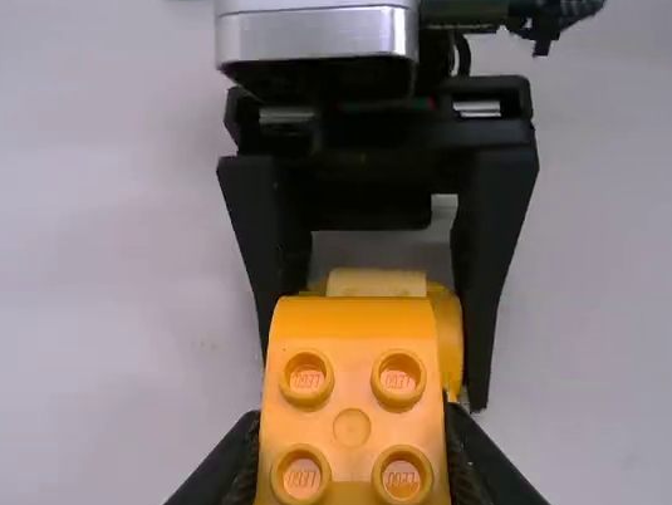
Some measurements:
**Where along the depth axis is the four-studded brick at (x=352, y=390), counting from the camera?
(A) 0.092 m
(B) 0.140 m
(C) 0.212 m**
A

**How far into the scene is pixel (x=362, y=233), counting from the camera?
(A) 0.226 m
(B) 0.141 m
(C) 0.362 m**
A

**From where the camera stands, is pixel (x=631, y=181) or pixel (x=109, y=53) closer?
(A) pixel (x=109, y=53)
(B) pixel (x=631, y=181)**
B

**Next: pixel (x=455, y=469) or pixel (x=290, y=62), which is closer to the camera?
(A) pixel (x=455, y=469)
(B) pixel (x=290, y=62)**
A

**What's the camera's distance to pixel (x=500, y=462)?
(A) 0.105 m
(B) 0.069 m**
B

